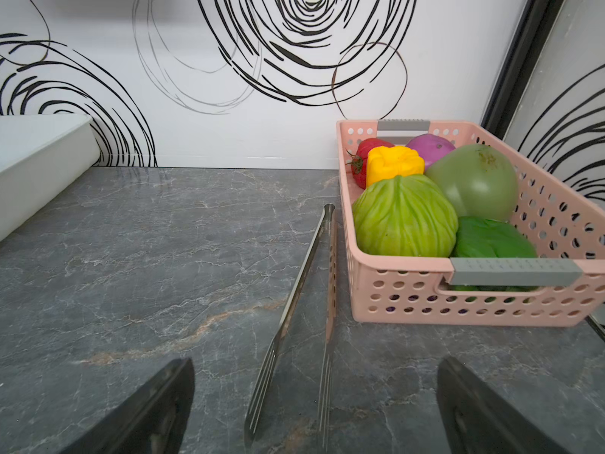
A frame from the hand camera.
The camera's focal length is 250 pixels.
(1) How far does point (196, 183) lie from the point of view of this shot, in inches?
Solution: Somewhere near 16.7 in.
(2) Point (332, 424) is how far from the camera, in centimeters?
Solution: About 16.9 cm.
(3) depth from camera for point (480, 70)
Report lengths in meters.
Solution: It's roughly 0.392 m from the lens.
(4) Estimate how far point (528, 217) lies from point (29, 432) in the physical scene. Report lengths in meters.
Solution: Approximately 0.456 m.
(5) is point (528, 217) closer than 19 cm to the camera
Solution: No
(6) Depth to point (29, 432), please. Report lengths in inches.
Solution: Point (29, 432) sits about 6.9 in away.
